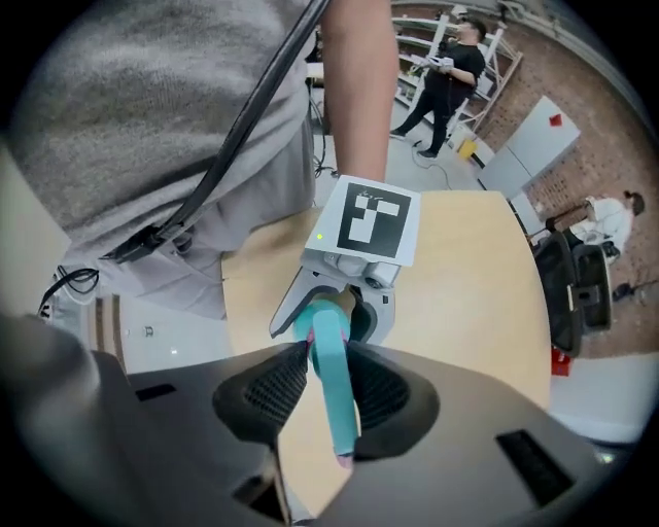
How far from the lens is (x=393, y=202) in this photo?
11.2cm

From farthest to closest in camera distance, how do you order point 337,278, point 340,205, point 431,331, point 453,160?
1. point 453,160
2. point 431,331
3. point 337,278
4. point 340,205

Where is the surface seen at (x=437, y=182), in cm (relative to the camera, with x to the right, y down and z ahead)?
(129.1, -101.2, 150.5)

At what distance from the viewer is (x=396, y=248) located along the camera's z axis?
12.4 cm

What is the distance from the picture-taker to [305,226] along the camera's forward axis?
1.041 feet

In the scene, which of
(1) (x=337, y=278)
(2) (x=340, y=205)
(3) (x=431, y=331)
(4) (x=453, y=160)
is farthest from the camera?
(4) (x=453, y=160)

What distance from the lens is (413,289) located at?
29.9 cm

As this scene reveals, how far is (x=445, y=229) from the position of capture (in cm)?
34.1

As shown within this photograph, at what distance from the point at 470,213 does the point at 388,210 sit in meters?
0.468

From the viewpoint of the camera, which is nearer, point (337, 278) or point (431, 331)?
point (337, 278)

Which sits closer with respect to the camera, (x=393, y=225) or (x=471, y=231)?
(x=393, y=225)

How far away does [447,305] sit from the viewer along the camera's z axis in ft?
0.956

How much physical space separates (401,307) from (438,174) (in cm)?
214.5

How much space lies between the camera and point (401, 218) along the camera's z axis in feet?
0.380

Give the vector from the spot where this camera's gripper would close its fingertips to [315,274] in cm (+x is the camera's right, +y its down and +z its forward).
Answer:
(-0.8, -4.5, 6.2)

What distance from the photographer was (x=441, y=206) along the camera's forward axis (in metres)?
0.359

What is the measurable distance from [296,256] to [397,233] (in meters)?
0.216

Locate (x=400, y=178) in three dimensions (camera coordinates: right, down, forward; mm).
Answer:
(788, -986, 1503)

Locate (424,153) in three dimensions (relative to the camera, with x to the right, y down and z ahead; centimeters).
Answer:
(128.1, -152.1, 161.4)

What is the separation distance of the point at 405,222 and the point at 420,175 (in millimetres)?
2030

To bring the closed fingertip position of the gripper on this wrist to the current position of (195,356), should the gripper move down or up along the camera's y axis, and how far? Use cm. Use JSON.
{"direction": "down", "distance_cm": 64.6}

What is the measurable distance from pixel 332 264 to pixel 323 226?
42mm

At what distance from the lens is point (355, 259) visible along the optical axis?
14.1 centimetres

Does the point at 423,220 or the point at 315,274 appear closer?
the point at 315,274

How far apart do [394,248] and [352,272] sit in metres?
0.045

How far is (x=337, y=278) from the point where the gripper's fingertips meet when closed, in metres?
0.071
